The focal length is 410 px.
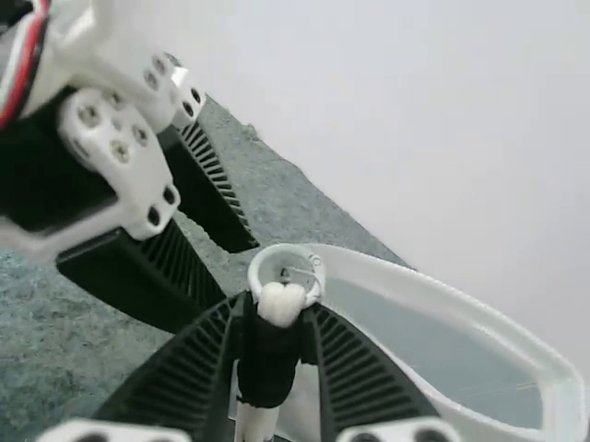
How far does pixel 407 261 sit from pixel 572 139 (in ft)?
0.776

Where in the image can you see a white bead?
[277,305]

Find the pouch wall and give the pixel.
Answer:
(442, 350)

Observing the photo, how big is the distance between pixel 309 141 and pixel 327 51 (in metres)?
0.125

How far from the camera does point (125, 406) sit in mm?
79

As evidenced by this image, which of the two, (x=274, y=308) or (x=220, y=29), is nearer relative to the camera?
(x=274, y=308)

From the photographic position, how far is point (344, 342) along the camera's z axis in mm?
108

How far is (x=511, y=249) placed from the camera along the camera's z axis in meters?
0.490

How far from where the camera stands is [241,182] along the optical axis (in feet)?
1.675

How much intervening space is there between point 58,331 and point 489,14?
0.502 metres

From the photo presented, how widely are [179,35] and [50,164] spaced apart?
0.704 meters

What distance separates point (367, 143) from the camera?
22.21 inches

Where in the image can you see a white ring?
(287, 271)

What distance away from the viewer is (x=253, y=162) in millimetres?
562

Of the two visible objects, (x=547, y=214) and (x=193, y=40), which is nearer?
(x=547, y=214)

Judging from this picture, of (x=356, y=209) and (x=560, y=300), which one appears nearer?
(x=560, y=300)

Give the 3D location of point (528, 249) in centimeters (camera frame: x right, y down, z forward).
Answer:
(25.9, 3.2, 47.9)

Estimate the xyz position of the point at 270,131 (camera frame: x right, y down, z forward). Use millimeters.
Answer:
(-51, -141, 647)

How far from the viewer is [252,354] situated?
123mm

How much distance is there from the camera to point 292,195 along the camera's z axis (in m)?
0.540
